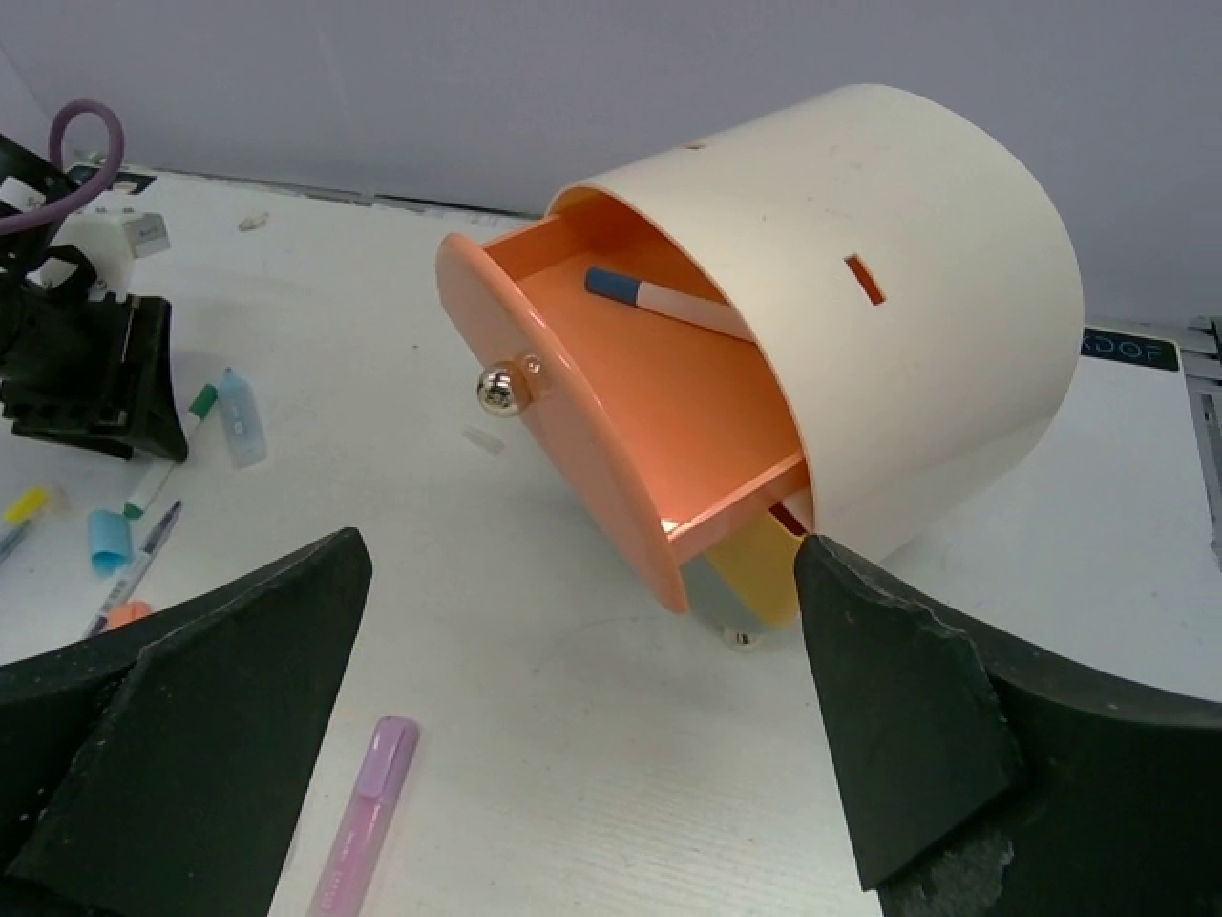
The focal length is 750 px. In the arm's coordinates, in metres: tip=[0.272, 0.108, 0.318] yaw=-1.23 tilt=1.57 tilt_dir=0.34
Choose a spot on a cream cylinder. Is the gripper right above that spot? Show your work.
Cream cylinder: pixel (892, 258)
Where the gripper would land: (635, 872)
Offset right in the image ≈ 0.112 m
Offset up in the image ≈ 0.169 m
Image right, in the arm's axes = (cos(yaw), sin(yaw)) = (cos(-1.23), sin(-1.23)) = (0.334, -0.942)
Image up, in the arm's axes = (-sin(yaw), cos(yaw)) = (0.942, 0.334)
Move = offset right × image right + offset up × image up = 0.112 × (0.334, -0.942) + 0.169 × (0.942, 0.334) = (0.197, -0.049) m
Goal = tip + move = (0.272, 0.108) + (0.197, -0.049) = (0.469, 0.059) m
Length of the move = √(0.197² + (-0.049)²) = 0.203 m
Lined up (within 0.02 m)? 0.203 ≥ 0.02, so no
